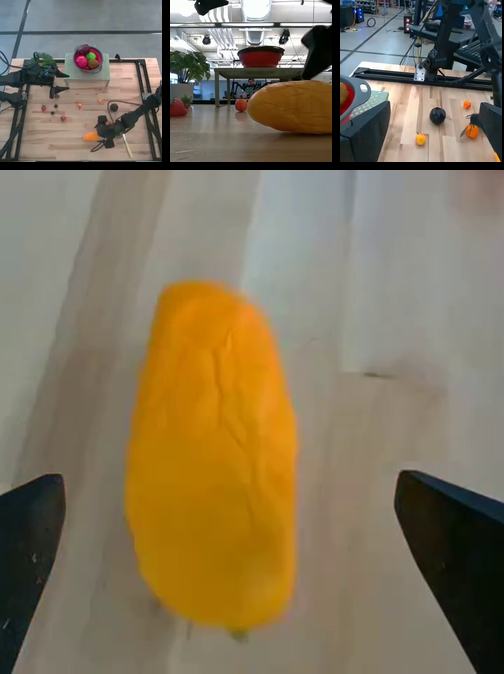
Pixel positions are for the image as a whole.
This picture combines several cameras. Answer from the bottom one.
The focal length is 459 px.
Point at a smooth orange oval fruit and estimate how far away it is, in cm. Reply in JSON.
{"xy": [213, 456], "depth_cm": 12.4}
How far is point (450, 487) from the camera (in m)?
0.10
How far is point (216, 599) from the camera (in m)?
0.12
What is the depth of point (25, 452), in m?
0.18
